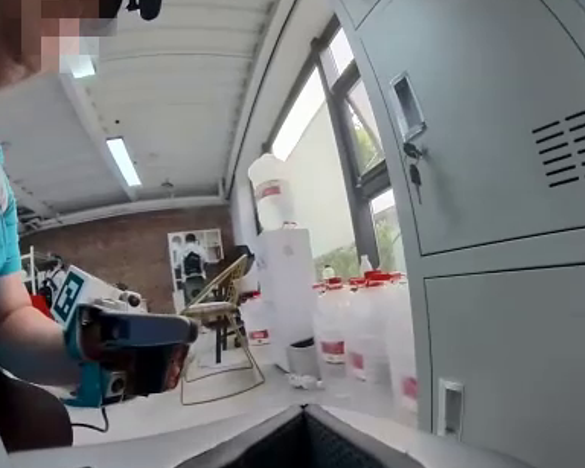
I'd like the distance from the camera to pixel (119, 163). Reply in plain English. I'd estimate 2.97 meters.
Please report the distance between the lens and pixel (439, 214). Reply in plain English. Roughly 0.27 meters.
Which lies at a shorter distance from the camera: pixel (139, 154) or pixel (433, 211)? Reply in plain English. That would be pixel (433, 211).
